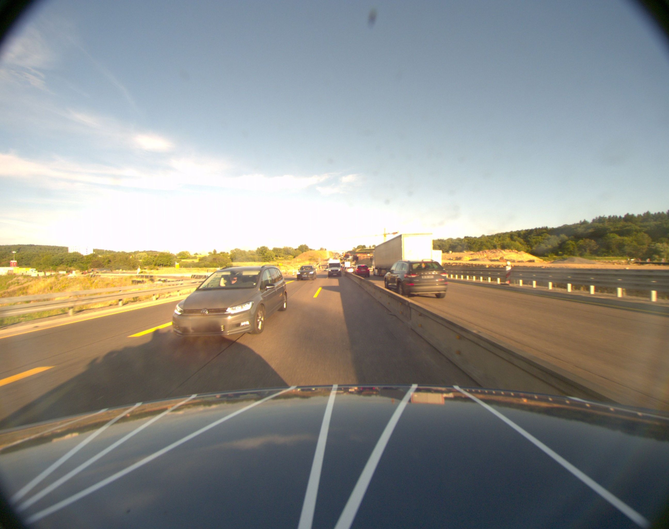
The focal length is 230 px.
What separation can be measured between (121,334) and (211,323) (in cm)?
385

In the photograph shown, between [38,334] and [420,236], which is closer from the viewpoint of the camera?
[38,334]

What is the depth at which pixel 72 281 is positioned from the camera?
6351 centimetres

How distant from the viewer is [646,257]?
232 feet

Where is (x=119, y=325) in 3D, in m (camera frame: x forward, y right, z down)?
(7.68, -7.08, 1.89)

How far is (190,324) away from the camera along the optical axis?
184 inches

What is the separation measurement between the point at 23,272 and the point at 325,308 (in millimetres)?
124564

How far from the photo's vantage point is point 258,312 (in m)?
5.57

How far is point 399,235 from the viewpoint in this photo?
20.0 metres

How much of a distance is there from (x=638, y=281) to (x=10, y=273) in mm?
136111

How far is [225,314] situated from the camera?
15.7ft

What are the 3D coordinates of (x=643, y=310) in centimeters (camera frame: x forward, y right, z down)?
(730, 956, 133)

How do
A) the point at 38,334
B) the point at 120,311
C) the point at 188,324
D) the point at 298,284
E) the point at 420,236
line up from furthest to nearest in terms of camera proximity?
the point at 298,284 > the point at 420,236 > the point at 120,311 > the point at 38,334 > the point at 188,324

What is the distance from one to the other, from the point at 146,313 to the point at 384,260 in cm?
2197

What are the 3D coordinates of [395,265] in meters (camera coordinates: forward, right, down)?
(22.04, 5.56, -0.14)

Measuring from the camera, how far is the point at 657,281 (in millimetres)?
7934

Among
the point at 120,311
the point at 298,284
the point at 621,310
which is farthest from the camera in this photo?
the point at 298,284

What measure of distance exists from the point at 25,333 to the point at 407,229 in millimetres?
18895

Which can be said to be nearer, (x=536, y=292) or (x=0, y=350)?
(x=0, y=350)

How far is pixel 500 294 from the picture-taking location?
1132cm

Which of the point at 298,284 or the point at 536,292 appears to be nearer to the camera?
the point at 536,292

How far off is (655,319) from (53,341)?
15.5 m

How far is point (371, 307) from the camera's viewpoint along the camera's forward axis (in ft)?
29.9
